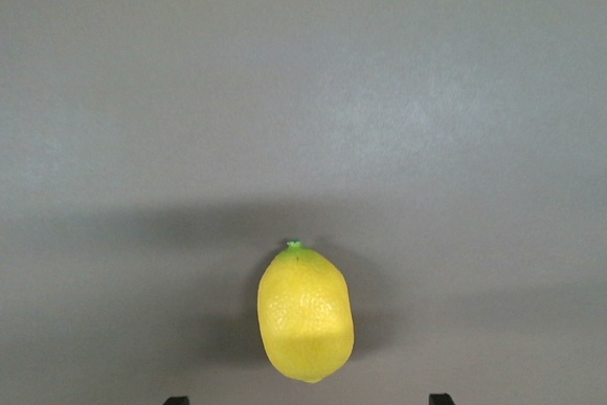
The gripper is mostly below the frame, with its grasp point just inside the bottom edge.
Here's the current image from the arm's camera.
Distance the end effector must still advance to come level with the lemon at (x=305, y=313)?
78 millimetres

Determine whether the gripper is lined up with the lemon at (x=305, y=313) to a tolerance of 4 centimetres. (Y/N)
Y

